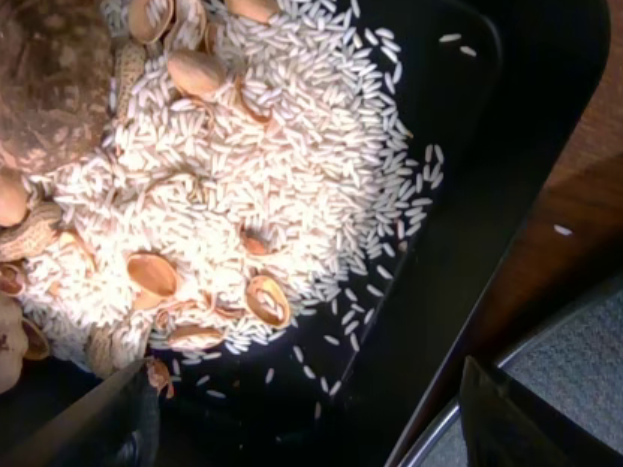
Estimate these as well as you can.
> how much left or right till im lined up with the shallow black tray located at x=508, y=77
A: right by 62 millimetres
B: left by 62 millimetres
A
> Distance from the jaw tips to the shallow black tray located at x=508, y=77 along the approach axis?
A: 85 millimetres
B: 152 millimetres
A
> Identify whether the end effector should move up or down in the wrist image to point at the shallow black tray located at x=508, y=77.
A: up
B: down
A
